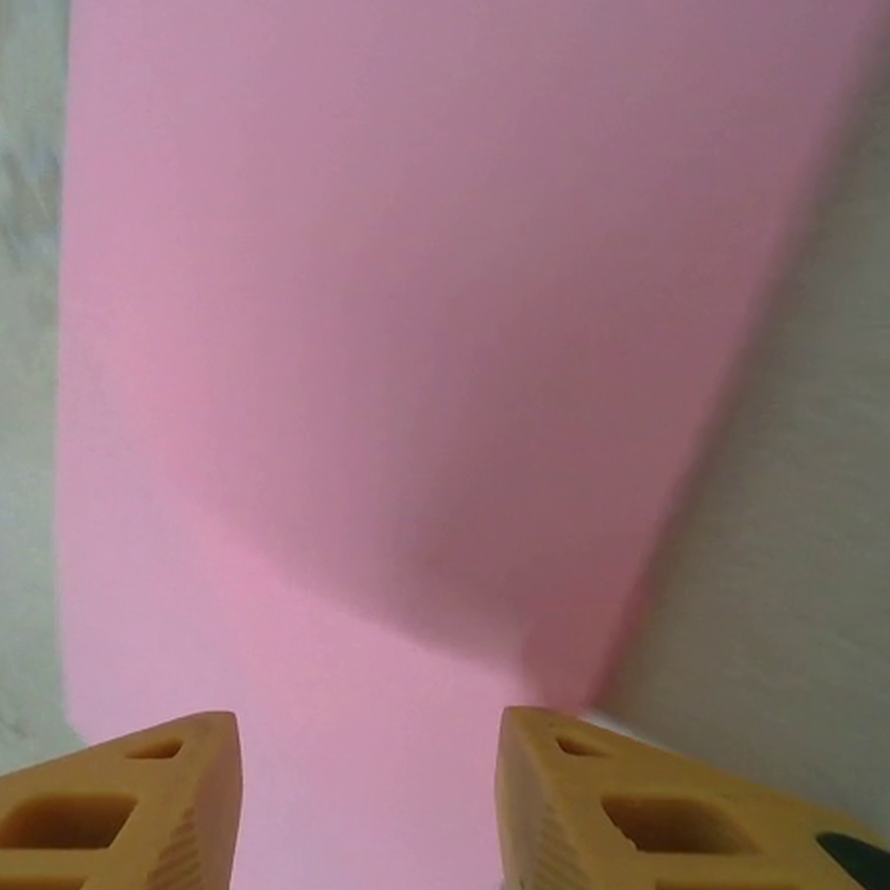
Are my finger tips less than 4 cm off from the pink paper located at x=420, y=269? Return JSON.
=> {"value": false}
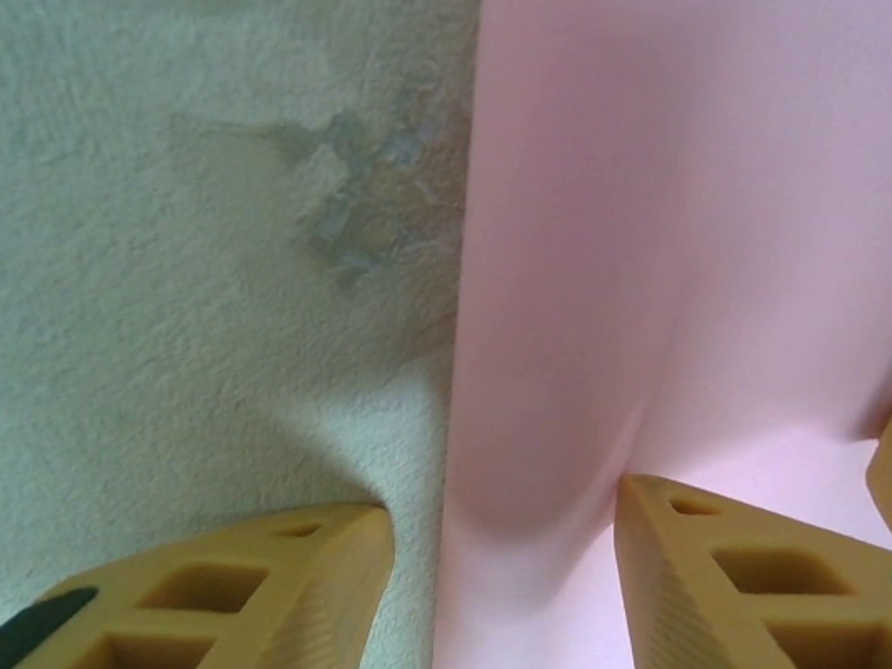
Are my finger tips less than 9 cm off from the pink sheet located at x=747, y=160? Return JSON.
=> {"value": true}
